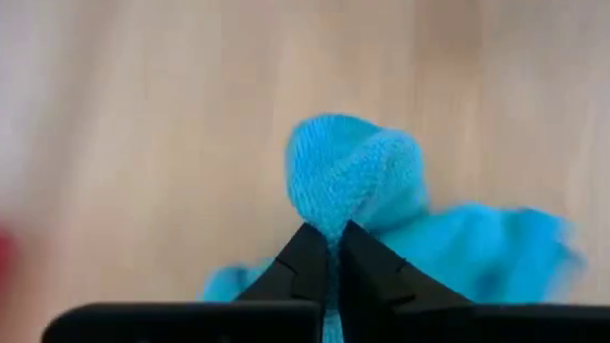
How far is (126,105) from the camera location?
254mm

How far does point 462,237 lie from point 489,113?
0.093 m

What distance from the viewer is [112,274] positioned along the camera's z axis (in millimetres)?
222

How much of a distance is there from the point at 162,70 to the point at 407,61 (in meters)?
0.177

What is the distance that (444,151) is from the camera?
0.746ft

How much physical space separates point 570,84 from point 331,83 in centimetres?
15.4

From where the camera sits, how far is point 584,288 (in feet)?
0.659

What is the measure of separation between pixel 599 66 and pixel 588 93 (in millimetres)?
21

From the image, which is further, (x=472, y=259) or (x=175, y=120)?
(x=175, y=120)

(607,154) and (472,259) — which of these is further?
(607,154)

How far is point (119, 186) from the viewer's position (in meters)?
0.238

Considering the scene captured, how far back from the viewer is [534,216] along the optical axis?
0.685ft

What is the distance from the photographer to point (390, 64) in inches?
9.68

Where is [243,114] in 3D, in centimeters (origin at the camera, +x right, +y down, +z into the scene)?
(-4.3, -3.9, 24.5)

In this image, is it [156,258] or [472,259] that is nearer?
[472,259]

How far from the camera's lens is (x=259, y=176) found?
9.14 inches

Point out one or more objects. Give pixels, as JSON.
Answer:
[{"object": "teal-blue towel", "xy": [348, 180]}]

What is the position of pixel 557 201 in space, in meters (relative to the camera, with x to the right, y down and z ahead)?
(0.151, 0.018, 0.214)
